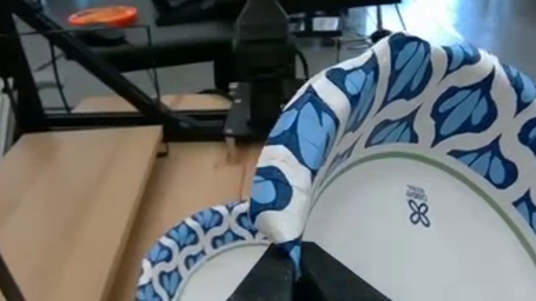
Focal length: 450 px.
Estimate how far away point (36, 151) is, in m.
0.589
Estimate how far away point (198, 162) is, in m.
0.620
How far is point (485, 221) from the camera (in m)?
0.170
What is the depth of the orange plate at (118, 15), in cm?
107.5
